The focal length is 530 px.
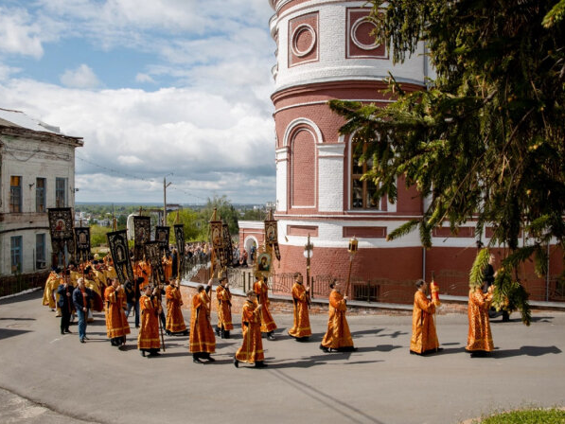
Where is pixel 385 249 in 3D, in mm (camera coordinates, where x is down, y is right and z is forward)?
(1345, 3707, 19065)

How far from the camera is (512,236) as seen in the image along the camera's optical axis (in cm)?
551

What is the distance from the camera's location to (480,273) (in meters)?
5.19

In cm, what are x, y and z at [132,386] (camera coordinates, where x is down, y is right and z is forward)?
(333, -287, 1002)

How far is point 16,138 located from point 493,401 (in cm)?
2494

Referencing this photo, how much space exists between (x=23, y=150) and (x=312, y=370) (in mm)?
21769

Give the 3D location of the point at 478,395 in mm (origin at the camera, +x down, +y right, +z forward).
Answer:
(3166, 3385, 9197)

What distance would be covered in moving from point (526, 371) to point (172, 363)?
7.31m

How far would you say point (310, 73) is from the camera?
63.5 feet

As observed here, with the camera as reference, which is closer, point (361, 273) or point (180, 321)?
point (180, 321)

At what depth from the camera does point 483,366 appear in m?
10.9

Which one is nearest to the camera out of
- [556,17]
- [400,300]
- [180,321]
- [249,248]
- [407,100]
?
[556,17]

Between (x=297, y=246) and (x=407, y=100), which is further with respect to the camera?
(x=297, y=246)

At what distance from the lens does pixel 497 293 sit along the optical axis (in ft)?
17.1

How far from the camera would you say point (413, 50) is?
7.87 meters

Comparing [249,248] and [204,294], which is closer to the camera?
[204,294]

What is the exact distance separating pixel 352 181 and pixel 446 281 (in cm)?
506

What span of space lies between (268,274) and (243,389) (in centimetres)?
555

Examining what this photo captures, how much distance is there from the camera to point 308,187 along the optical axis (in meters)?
19.6

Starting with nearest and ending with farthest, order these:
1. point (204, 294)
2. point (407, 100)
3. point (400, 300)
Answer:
point (407, 100) < point (204, 294) < point (400, 300)

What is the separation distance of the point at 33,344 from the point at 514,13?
12.8m

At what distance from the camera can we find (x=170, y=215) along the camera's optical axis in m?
63.7

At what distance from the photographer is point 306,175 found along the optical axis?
1971 centimetres
